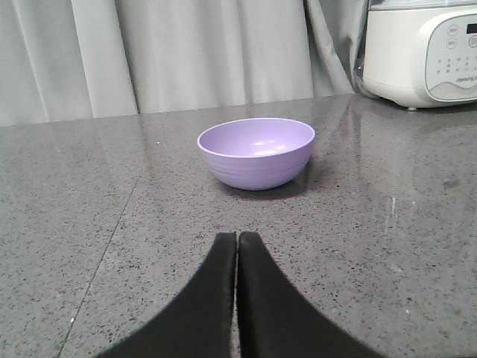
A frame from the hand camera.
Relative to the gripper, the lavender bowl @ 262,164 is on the right.
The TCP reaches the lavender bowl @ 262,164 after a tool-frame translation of 27 mm to the right, 57 mm down and 240 mm forward.
